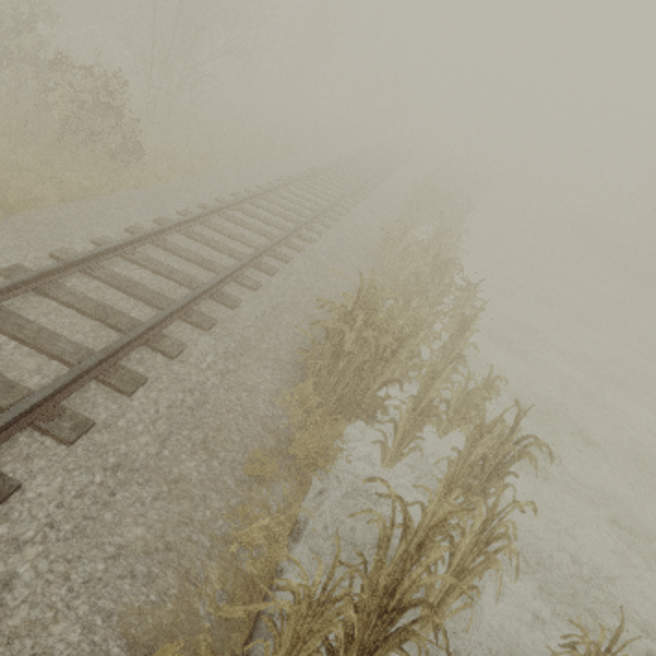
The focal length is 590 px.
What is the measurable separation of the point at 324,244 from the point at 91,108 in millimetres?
6838

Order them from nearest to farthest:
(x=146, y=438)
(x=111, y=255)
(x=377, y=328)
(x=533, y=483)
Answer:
(x=146, y=438)
(x=377, y=328)
(x=111, y=255)
(x=533, y=483)

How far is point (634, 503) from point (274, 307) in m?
6.94

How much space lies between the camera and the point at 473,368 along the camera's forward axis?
13044mm

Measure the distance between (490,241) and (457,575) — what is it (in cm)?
2464

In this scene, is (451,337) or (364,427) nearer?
(364,427)

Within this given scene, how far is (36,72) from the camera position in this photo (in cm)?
1602

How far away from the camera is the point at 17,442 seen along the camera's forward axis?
4.96 m

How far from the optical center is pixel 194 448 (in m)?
6.02

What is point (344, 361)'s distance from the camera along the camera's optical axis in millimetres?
8211

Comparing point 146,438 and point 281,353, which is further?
point 281,353

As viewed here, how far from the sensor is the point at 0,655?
12.1 ft

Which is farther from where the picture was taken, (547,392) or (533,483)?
(547,392)

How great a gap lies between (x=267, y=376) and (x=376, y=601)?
3.73m

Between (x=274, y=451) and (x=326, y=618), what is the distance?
7.81ft

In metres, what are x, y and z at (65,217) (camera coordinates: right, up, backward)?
(-4.49, 1.91, -9.81)

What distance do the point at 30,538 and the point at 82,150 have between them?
12.0 m

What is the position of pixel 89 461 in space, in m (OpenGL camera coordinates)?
(-2.07, -1.14, -5.12)

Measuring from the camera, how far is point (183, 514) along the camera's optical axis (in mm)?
5221

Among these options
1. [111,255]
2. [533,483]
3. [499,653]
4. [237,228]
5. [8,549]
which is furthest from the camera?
[237,228]

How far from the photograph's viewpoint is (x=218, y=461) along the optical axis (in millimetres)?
5995
